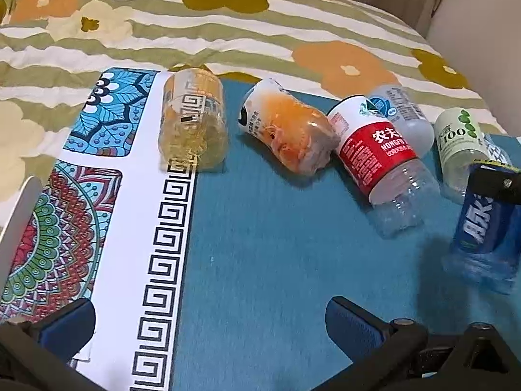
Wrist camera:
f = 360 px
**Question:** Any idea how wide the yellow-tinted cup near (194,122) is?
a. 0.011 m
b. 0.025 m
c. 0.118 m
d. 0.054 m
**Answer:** d

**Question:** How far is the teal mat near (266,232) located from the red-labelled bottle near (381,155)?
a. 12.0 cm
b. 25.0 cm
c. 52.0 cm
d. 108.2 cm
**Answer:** a

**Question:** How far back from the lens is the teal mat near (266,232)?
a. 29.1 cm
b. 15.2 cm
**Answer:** a

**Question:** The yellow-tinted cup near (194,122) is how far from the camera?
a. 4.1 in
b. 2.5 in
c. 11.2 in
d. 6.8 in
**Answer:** c

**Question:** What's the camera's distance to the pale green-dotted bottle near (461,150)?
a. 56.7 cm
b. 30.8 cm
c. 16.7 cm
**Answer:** b

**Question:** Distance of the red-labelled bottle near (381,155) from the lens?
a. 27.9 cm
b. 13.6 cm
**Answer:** a

